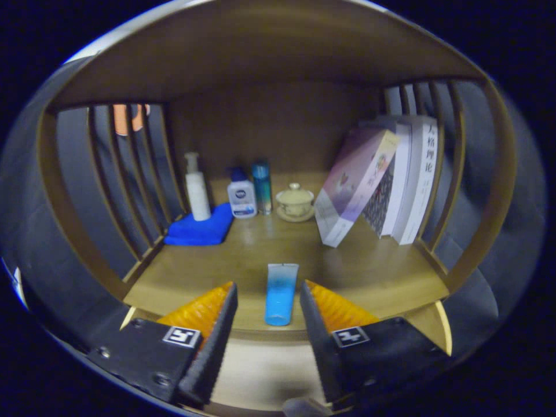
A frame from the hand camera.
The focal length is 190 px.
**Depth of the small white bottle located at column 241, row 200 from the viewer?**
41.6 cm

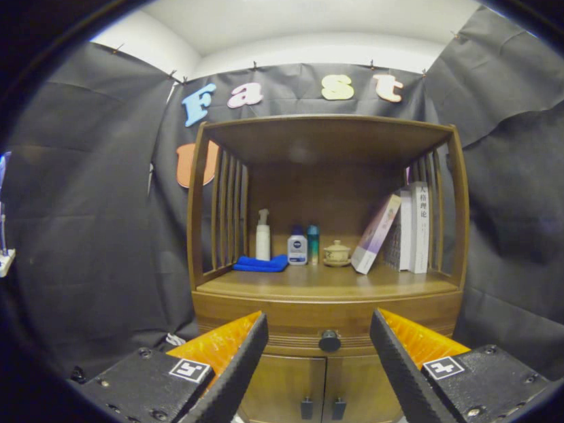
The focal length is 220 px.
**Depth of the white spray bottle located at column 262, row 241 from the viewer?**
67.7 cm

